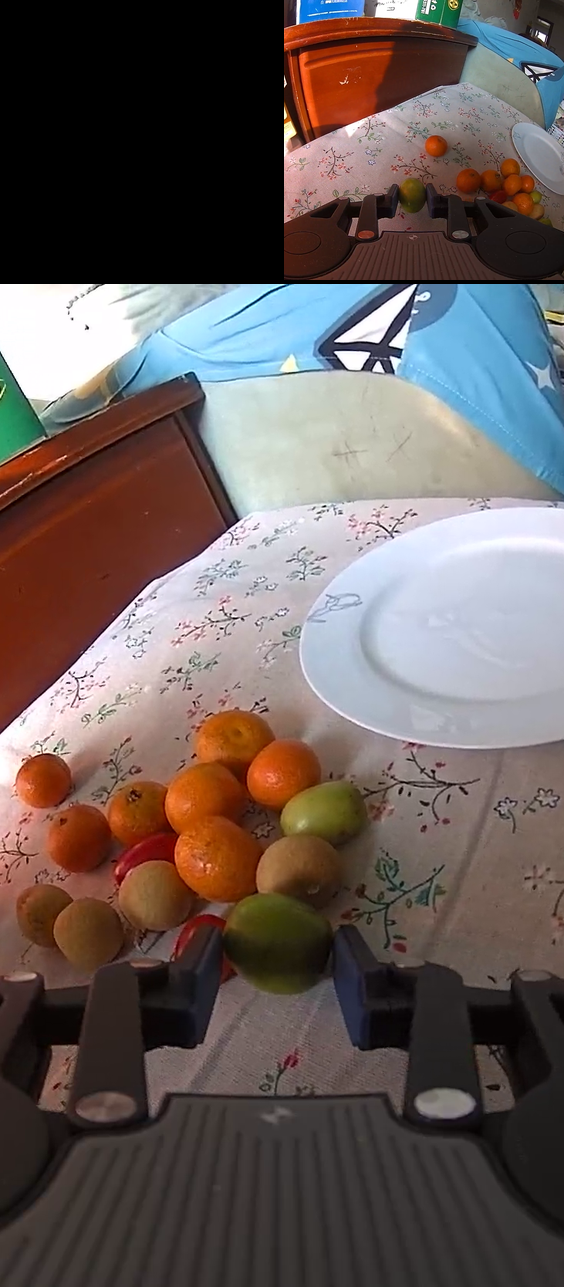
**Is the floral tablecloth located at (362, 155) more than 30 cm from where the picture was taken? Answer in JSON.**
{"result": false}

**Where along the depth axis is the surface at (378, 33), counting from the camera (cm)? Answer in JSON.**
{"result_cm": 18.5}

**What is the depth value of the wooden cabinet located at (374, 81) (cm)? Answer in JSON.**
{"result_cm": 25.4}

